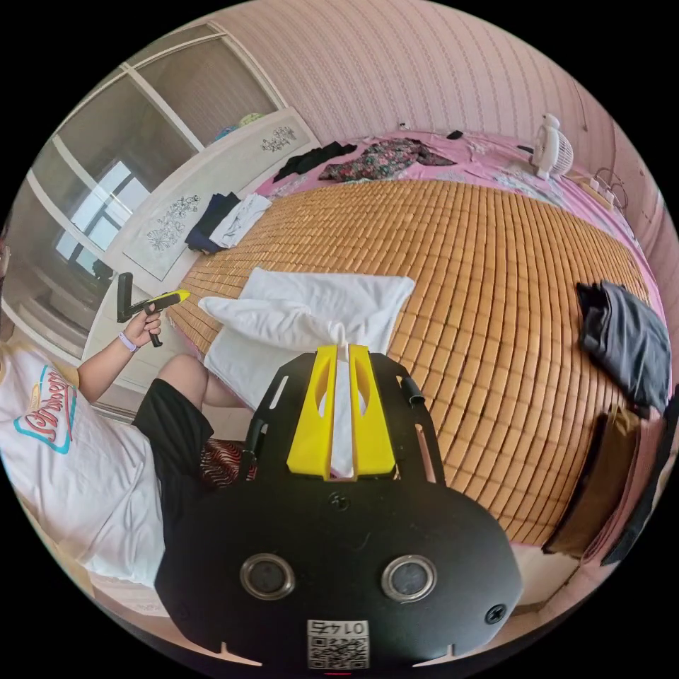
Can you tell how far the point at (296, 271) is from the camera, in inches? 19.0 inches
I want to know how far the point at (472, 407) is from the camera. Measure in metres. 0.223 metres
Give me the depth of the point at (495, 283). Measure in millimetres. 274 millimetres
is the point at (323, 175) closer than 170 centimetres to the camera Yes
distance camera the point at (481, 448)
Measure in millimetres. 198 millimetres
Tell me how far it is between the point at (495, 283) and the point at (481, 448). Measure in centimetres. 26.8 centimetres
